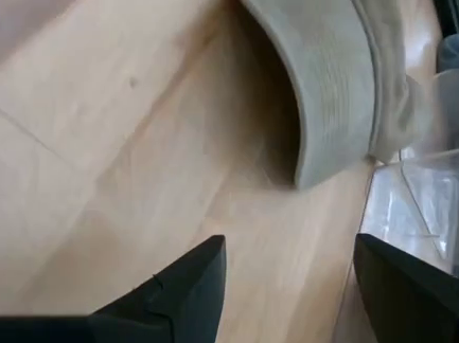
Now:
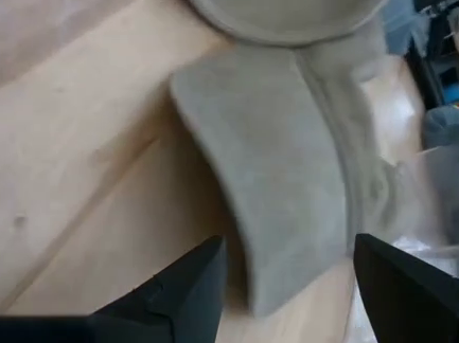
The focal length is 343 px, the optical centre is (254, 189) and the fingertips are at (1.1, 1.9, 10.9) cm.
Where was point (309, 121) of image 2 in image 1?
[346, 15]
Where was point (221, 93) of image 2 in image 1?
out of view
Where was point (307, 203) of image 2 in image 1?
[345, 89]
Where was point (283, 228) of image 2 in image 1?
[327, 106]
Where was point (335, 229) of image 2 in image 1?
[364, 118]
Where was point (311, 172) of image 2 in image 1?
[349, 63]
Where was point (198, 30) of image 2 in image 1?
out of view
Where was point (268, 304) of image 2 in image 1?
[308, 180]
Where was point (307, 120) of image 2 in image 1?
[346, 14]
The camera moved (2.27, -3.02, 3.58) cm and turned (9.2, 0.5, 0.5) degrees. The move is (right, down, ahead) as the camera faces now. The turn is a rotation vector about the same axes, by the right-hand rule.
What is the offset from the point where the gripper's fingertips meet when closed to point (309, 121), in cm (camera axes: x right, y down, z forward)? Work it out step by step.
Same point in image 1: (346, 15)
Lens distortion: small
With the camera's turn undone = (346, 15) rotated by (-9.2, -0.5, -0.5) degrees = (336, 79)
Parallax in y = 79 − 121 = -42 px
Pixels from centre = 79 − 189 = -110 px
Depth = (focal length × move down − pixels from centre × move ahead) / parallax = (343 × (-3.02) − (-110) × 3.58) / (-42) = (-1035.86 − (-393.8)) / (-42) = -642.06 / (-42) = 15.3 cm
Right of the camera = (x − centre x) × depth / focal length = (309 − 254) × 15.3 / 343 = 2.5 cm
Down from the camera = (y − centre y) × depth / focal length = (121 − 189) × 15.3 / 343 = -3.0 cm
From the fingertips = (right, down, depth) − fingertips = (2.5, -3.0, 15.3) − (1.1, 1.9, 10.9) = (1.4, -4.9, 4.4) cm
Between the fingers? no
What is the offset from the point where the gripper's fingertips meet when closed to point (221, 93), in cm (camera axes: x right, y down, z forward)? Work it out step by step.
Same point in image 1: out of view, so can't triangulate
Estimated depth ≈ 14.6 cm
Right of the camera = (x − centre x) × depth / focal length = (221 − 254) × 14.6 / 343 = -1.4 cm
Down from the camera = (y − centre y) × depth / focal length = (93 − 189) × 14.6 / 343 = -4.1 cm
From the fingertips = (right, down, depth) − fingertips = (-1.4, -4.1, 14.6) − (1.1, 1.9, 10.9) = (-2.5, -6.0, 3.7) cm
Between the fingers? no
